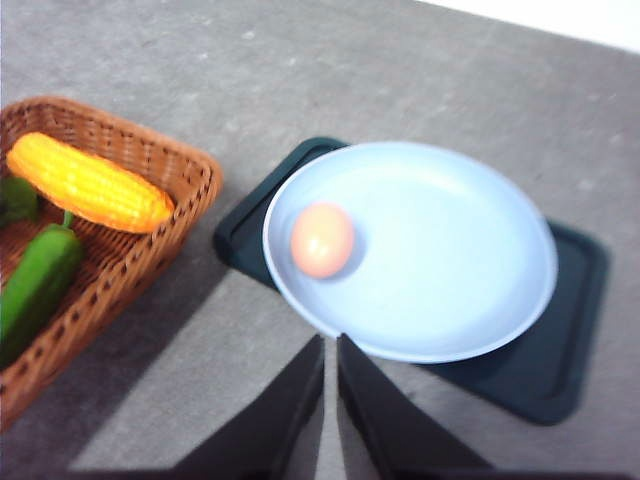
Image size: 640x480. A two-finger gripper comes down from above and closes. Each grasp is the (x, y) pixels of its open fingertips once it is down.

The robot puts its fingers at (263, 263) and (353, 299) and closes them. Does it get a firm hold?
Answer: No

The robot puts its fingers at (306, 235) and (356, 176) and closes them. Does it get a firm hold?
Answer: No

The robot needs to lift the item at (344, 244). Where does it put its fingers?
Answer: [[280, 234], [368, 264]]

